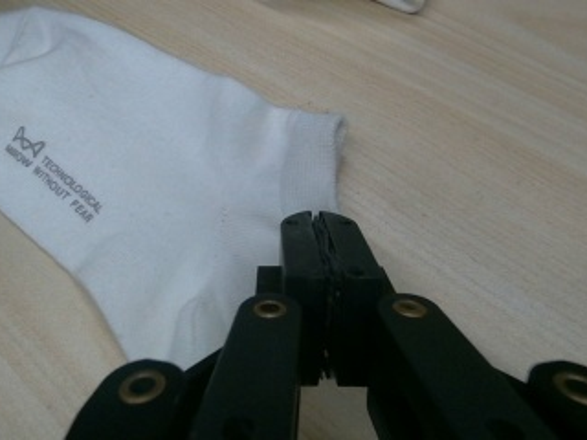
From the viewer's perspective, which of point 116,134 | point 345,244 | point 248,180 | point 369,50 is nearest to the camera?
point 345,244

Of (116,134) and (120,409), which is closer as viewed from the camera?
(120,409)

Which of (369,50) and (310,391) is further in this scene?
(369,50)

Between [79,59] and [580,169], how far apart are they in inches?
6.95

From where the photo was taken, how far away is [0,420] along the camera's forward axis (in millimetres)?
101

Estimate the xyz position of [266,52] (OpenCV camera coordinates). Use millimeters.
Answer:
(-10, -64, 152)

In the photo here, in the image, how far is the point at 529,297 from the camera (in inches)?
4.38

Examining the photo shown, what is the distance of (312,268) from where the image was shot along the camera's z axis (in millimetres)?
78

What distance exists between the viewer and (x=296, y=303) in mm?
72

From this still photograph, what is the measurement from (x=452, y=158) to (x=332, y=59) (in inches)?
2.26

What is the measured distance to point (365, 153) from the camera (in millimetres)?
132

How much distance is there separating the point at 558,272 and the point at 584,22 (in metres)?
0.104

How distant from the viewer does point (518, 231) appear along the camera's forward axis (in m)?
0.119

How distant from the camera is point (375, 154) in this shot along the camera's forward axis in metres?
0.131

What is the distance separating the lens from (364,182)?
0.418ft

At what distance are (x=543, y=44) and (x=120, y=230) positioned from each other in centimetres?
16.0

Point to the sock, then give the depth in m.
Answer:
(138, 202), 0.108 m

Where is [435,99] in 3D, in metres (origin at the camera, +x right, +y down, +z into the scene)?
(0.049, -0.042, 0.140)
